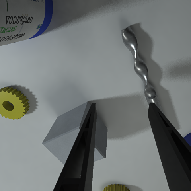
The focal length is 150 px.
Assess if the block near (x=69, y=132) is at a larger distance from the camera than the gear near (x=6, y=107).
No
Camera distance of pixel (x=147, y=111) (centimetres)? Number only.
15.8
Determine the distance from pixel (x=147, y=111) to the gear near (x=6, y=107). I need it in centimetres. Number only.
15.6
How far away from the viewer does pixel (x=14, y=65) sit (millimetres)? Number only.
151
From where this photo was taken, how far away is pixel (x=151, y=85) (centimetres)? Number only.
13.9
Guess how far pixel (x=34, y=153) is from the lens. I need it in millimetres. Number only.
211
